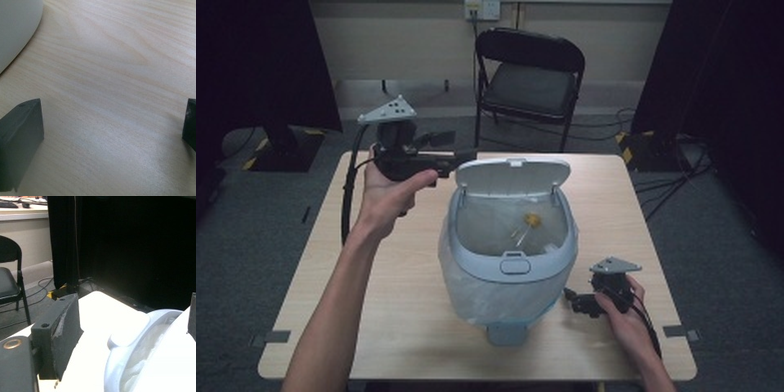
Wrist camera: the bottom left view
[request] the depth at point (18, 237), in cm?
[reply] 162.1 centimeters
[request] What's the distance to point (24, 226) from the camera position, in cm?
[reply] 161.0 centimeters
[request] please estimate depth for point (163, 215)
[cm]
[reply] 111.1 centimeters
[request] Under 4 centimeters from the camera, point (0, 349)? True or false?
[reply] false
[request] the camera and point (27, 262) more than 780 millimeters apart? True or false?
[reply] true
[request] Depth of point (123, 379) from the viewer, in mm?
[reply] 153 millimeters
